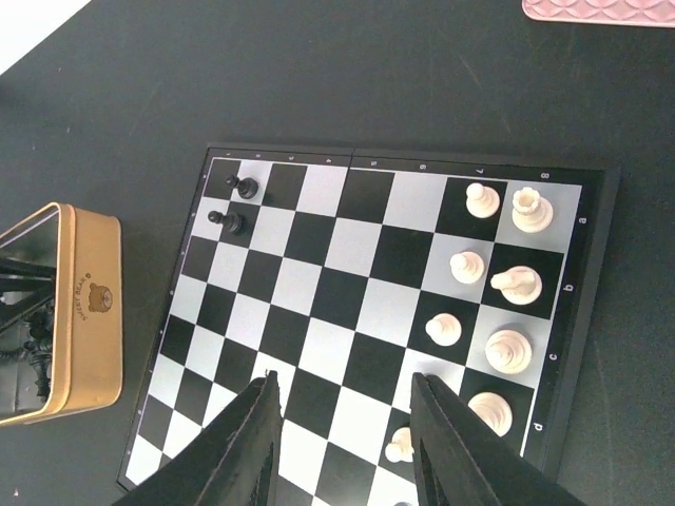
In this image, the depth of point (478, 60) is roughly 244 mm.
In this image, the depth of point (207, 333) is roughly 293 mm.
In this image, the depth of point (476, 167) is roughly 216 mm.
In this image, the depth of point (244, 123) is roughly 338 mm.
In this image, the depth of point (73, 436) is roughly 382 mm.
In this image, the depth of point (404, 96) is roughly 265 mm.
